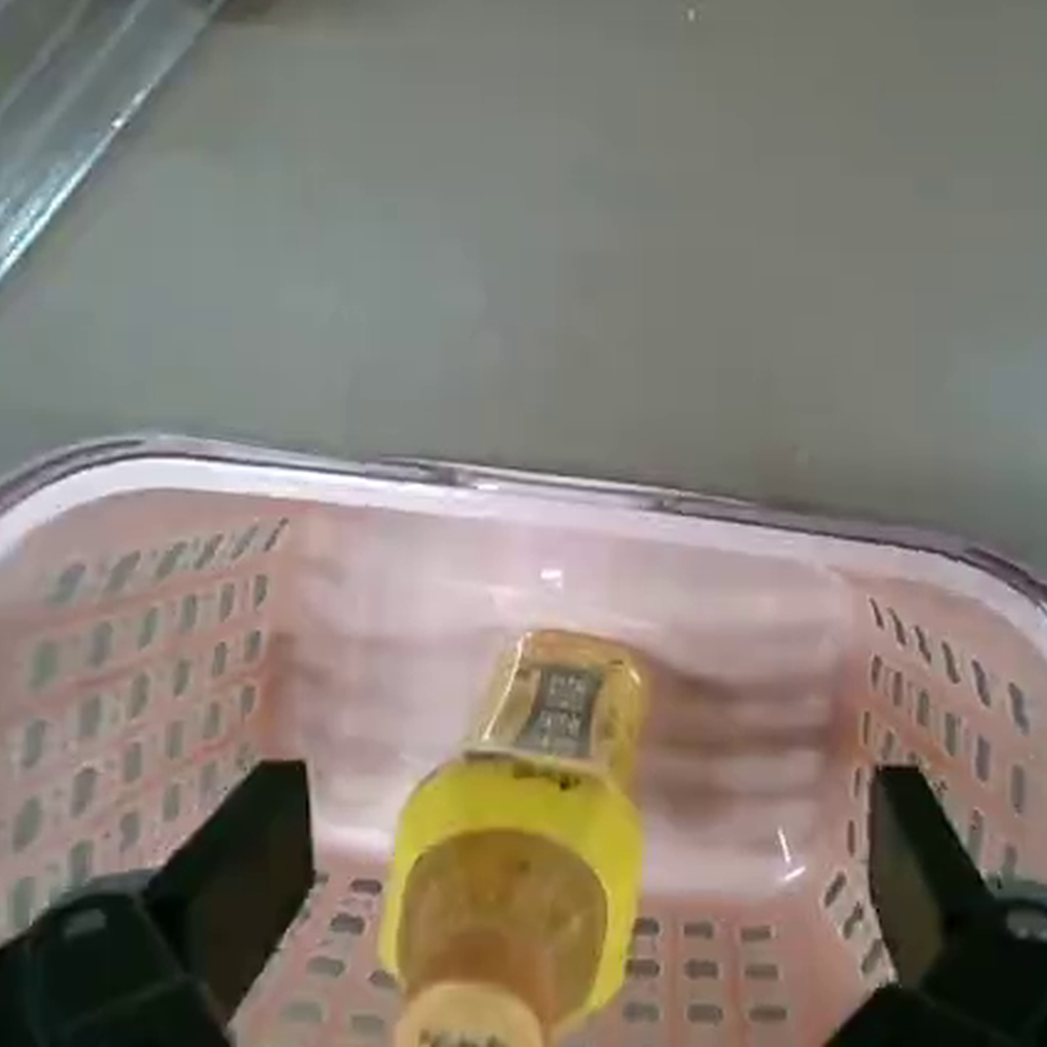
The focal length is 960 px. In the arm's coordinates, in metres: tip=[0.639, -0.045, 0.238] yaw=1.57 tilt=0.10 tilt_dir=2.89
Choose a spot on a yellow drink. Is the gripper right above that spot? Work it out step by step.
Yellow drink: at (524, 821)
Going straight down, the gripper lands at: (621, 576)
Gap right in the image ≈ -0.020 m
Gap up in the image ≈ -0.033 m
Image right, in the arm's axes = (cos(yaw), sin(yaw)) = (cos(1.57), sin(1.57)) = (0.001, 1.000)
Image up, in the arm's axes = (-sin(yaw), cos(yaw)) = (-1.000, 0.001)
Move = gap right × image right + gap up × image up = -0.020 × (0.001, 1.000) + (-0.033) × (-1.000, 0.001) = (0.033, -0.020) m
Target = tip + move = (0.639, -0.045) + (0.033, -0.020) = (0.672, -0.065) m
Distance to move = √(0.033² + (-0.020)²) = 0.039 m
Lined up (within 0.02 m)? 0.039 ≥ 0.02, so no
